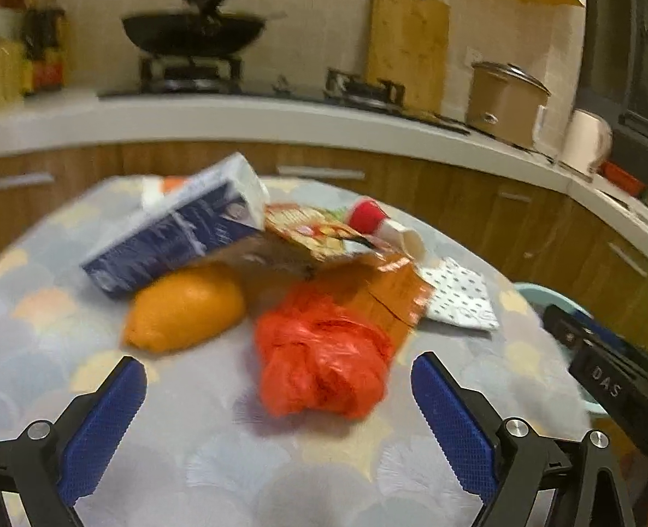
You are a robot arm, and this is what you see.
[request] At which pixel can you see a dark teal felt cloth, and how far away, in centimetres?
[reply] I can't answer that: there isn't a dark teal felt cloth in the photo.
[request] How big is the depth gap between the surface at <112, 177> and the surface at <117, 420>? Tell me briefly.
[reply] Relative to the surface at <117, 420>, the surface at <112, 177> is further back by 31.3 cm.
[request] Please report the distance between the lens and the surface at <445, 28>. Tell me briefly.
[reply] The surface at <445, 28> appears at a camera distance of 92.3 cm.
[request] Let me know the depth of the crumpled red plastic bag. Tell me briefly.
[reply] The z-distance from the camera to the crumpled red plastic bag is 16.5 cm.
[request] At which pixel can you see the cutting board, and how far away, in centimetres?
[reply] <406, 46>, 91.4 cm
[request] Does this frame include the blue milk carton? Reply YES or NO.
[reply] YES
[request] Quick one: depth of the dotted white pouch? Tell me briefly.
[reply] The camera sees the dotted white pouch at a depth of 28.7 cm.
